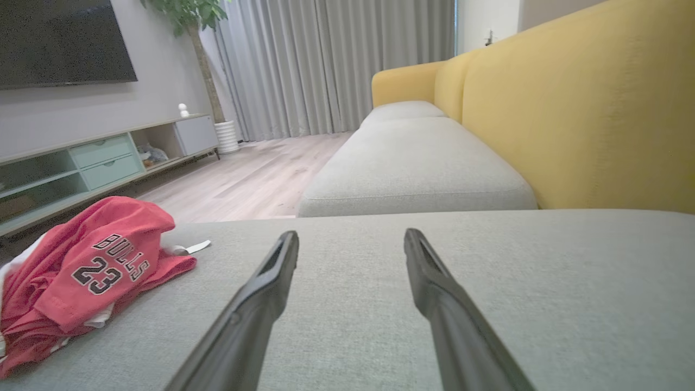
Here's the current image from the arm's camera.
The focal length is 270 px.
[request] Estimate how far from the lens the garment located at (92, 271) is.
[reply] About 0.27 metres.
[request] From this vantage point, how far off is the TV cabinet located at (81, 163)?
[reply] Estimated at 1.65 metres.
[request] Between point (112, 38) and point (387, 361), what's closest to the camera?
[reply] Point (387, 361) is closest.
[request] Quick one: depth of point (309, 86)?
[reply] Estimated at 3.44 metres.
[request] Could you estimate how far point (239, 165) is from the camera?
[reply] Its depth is about 2.55 metres.
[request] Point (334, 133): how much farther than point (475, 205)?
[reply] By about 3.07 metres.
